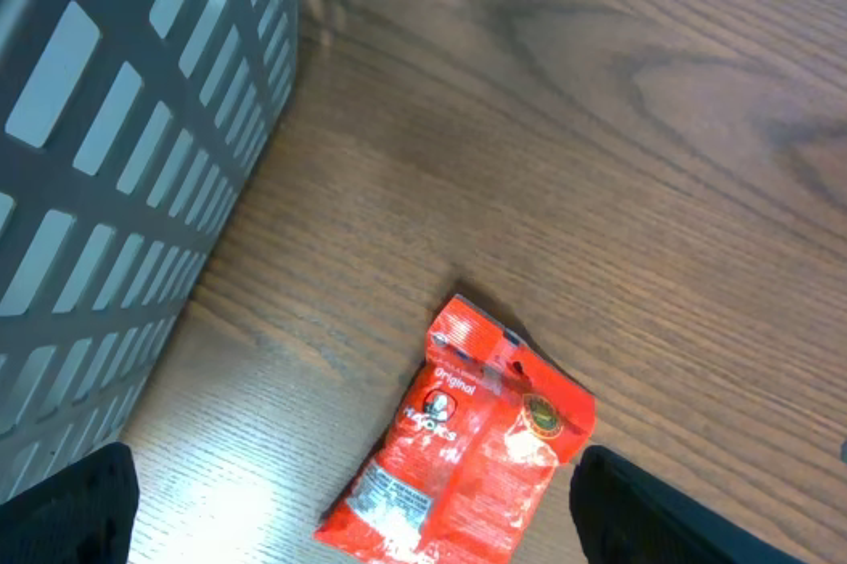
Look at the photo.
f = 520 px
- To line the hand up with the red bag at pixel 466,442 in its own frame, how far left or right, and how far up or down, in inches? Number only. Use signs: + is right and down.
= (2.6, 5.2)
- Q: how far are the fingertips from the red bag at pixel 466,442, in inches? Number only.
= 8.4
